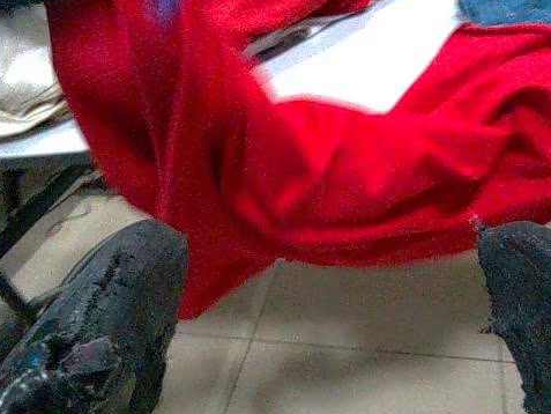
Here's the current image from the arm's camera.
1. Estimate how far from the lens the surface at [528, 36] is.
31.5 centimetres.
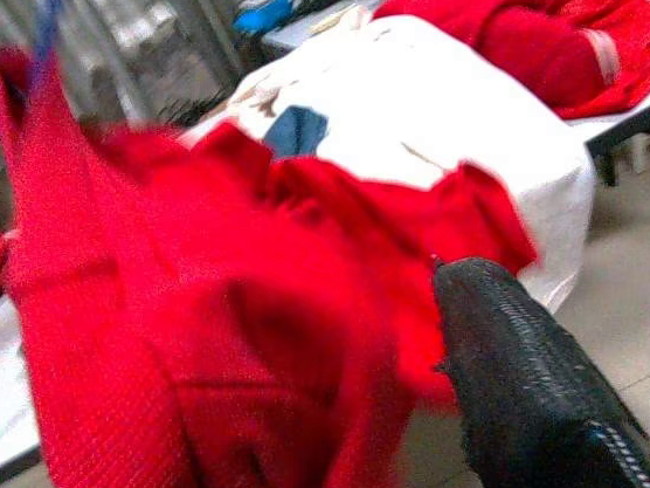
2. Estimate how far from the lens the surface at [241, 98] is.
66.4 centimetres.
